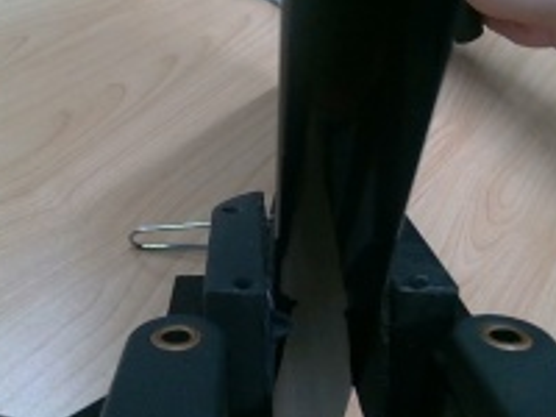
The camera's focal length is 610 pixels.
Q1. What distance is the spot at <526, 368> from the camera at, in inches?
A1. 2.7

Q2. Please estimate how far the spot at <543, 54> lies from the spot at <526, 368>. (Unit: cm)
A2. 56.3

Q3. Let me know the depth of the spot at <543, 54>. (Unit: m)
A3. 0.567

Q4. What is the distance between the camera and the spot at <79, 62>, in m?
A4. 0.361

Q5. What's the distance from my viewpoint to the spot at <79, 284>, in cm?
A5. 27.0

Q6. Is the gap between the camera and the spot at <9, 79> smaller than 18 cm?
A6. no

